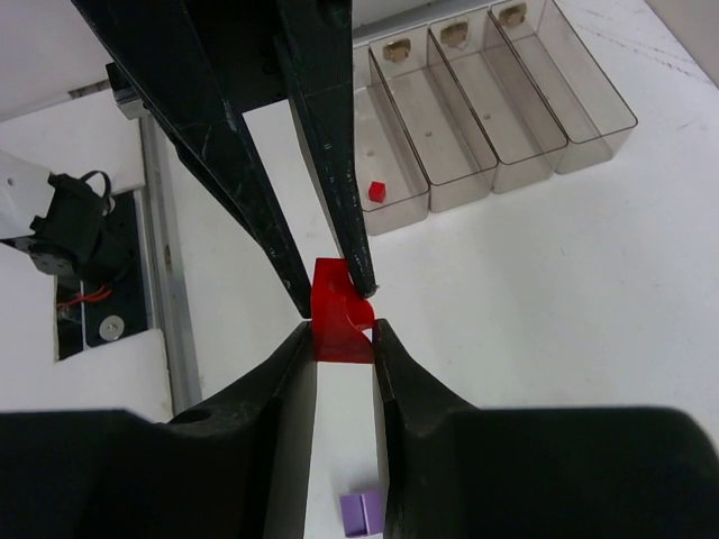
In camera coordinates, the spot at [700, 148] has a depth of 51.7 cm.
The estimated depth of the spot at [30, 246] from the camera is 41.9 cm.
From the camera's viewpoint, the closer of the red brick near [340, 314] and the spot at [487, 286] is the red brick near [340, 314].
The spot at [642, 88] has a depth from the camera of 55.8 cm.
The camera is separated from the spot at [400, 240] by 51.6 cm.
From the lens, the spot at [502, 281] is about 48.3 cm away.
The scene depth at the spot at [209, 100] is 10.3 cm.
